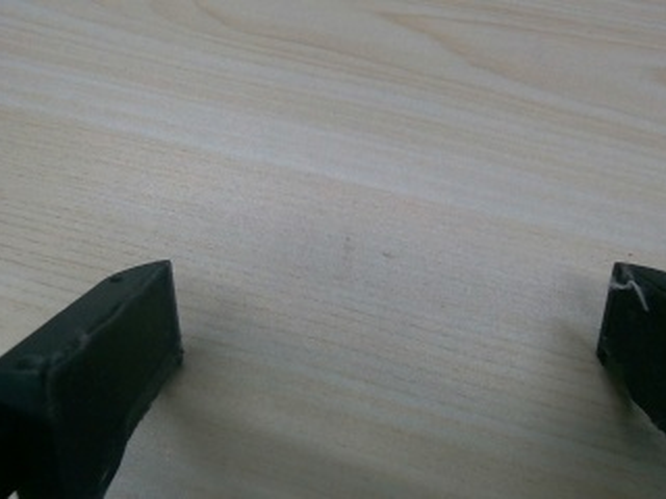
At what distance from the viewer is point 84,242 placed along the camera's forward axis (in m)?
0.113

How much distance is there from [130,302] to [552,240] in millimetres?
96

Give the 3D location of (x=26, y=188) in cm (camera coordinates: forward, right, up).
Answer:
(12.1, -8.1, 1.6)

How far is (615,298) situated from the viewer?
0.262 feet

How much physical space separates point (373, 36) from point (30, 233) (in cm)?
11.4

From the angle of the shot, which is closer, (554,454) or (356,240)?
(554,454)

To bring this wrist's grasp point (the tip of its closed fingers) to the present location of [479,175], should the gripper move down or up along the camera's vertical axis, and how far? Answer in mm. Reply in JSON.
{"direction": "up", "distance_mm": 26}

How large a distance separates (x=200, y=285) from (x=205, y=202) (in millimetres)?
23

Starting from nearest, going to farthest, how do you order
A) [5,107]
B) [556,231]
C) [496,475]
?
[496,475], [556,231], [5,107]

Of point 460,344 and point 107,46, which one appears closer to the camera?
point 460,344

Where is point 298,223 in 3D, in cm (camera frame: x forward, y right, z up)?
(11.4, -0.9, 0.7)

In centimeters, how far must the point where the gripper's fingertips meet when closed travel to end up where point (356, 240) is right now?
1.1

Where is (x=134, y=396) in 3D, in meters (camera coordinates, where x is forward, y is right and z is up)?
(0.071, -0.031, -0.023)

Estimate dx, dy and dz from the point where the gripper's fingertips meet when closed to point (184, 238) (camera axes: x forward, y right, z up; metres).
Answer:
(0.001, -0.050, 0.009)

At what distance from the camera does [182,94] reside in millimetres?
136

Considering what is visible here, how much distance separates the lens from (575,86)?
0.134 meters

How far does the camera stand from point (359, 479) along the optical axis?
0.289 ft

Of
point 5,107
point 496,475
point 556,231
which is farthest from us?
point 5,107

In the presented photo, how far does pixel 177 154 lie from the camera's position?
0.125 m

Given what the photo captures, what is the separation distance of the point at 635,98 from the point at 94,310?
151mm

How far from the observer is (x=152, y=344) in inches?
2.96

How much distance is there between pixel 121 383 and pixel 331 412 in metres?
0.043

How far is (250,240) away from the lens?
0.369 feet

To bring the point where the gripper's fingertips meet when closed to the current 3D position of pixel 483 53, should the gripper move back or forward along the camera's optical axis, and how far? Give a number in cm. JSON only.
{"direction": "forward", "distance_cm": 2.9}

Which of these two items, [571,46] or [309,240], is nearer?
[309,240]

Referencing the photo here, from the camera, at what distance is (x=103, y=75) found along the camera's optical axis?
0.140 m
